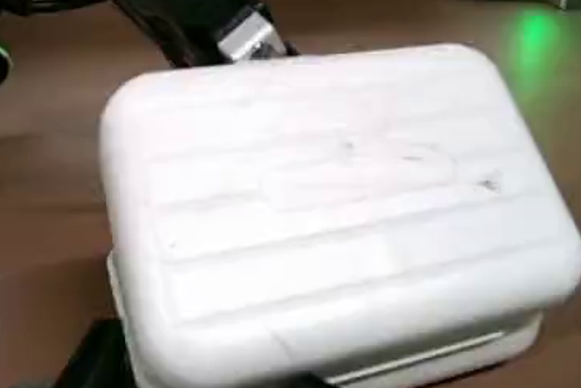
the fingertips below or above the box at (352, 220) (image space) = Below
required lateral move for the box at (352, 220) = Right
